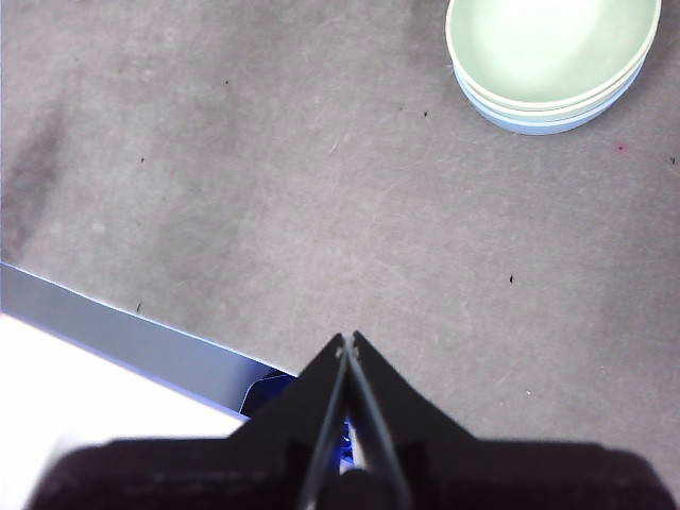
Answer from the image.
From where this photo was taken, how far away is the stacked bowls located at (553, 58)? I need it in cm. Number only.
39.0
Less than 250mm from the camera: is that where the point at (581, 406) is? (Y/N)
N.
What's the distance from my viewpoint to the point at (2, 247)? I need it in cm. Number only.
53.4
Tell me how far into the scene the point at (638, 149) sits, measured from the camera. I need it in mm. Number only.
370
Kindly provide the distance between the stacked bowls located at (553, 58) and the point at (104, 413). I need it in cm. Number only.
50.7
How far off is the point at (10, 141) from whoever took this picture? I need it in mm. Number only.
566
